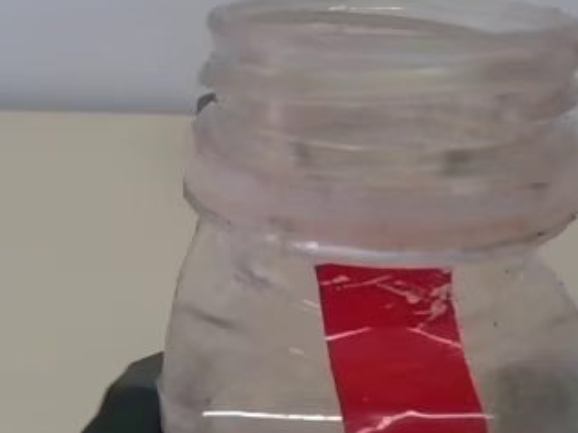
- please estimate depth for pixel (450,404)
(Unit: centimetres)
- About 5.9 centimetres.
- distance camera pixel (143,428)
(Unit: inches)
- About 2.7 inches.
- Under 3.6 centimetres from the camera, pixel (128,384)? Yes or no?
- No.
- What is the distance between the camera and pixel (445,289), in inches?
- About 2.7 inches.
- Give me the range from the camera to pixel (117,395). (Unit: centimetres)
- About 7.3 centimetres.
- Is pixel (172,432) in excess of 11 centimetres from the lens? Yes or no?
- No.
